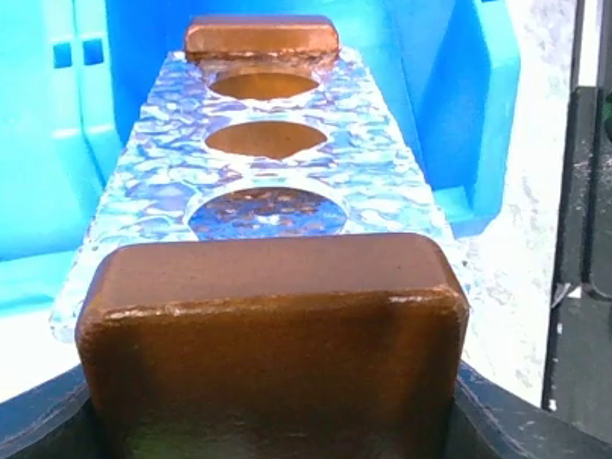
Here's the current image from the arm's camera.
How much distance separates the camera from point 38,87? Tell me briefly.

In this image, the depth of point 38,87 is roughly 334 mm.

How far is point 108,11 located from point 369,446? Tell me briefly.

Going straight from point 108,11 to point 369,446 covers 189 mm.

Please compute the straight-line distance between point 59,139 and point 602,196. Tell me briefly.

Measured point to point, point 59,139 and point 602,196 are 254 mm apart.

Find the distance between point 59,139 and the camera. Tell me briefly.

The range from the camera to point 59,139 is 203 mm.

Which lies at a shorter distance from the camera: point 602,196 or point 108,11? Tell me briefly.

Depth-wise, of point 602,196 and point 108,11, the nearer is point 108,11.

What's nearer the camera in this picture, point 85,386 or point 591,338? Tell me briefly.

Looking at point 85,386 and point 591,338, what sits nearer the lens is point 85,386.

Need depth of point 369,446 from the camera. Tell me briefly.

The estimated depth of point 369,446 from the camera is 99 mm.

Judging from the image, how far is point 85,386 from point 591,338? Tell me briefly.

As the crow flies, point 85,386 to point 591,338 is 260 mm.

